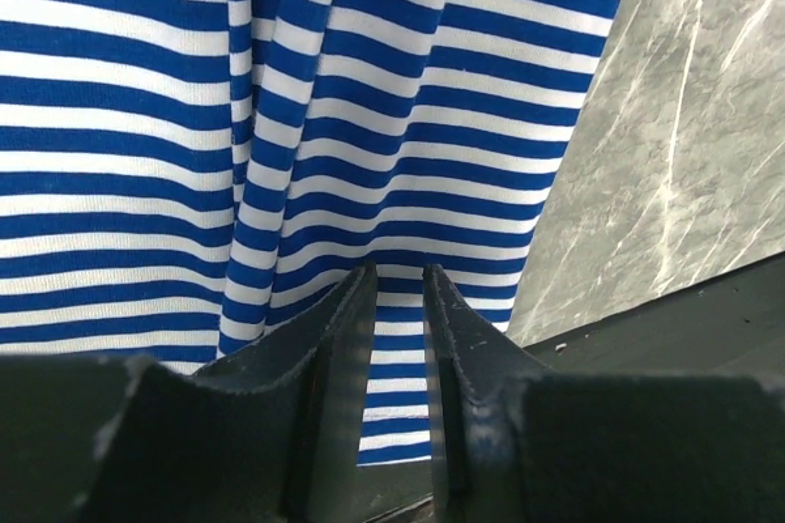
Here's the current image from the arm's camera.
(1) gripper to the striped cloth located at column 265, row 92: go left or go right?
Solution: That's left.
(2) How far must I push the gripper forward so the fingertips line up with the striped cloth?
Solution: The striped cloth: 11 millimeters.
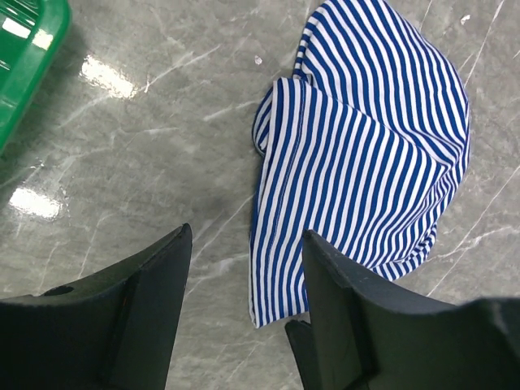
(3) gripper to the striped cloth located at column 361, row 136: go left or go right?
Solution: That's right.
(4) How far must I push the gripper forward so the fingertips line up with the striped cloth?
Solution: The striped cloth: 138 millimeters.
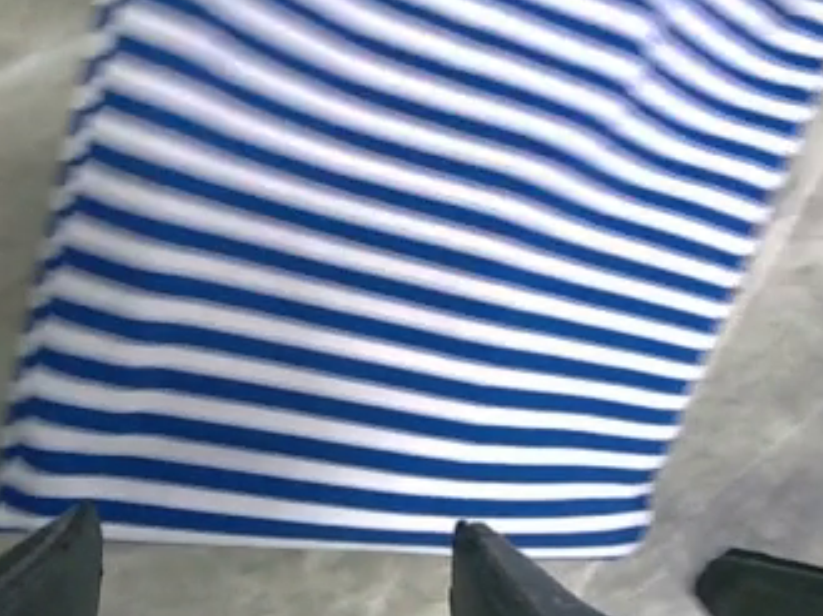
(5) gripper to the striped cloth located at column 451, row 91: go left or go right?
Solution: That's right.
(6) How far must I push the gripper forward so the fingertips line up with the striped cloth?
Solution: The striped cloth: 117 millimeters.
